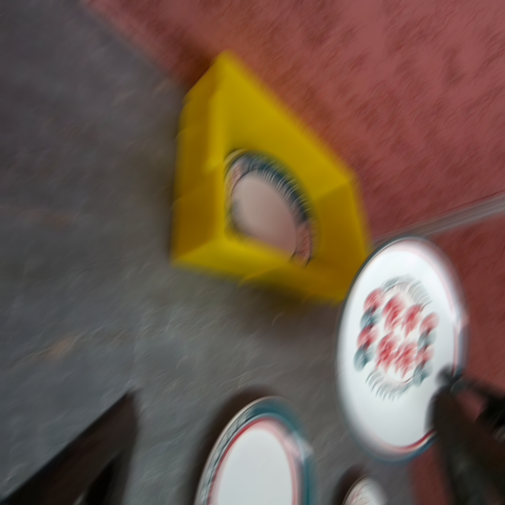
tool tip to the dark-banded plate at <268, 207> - 369 mm
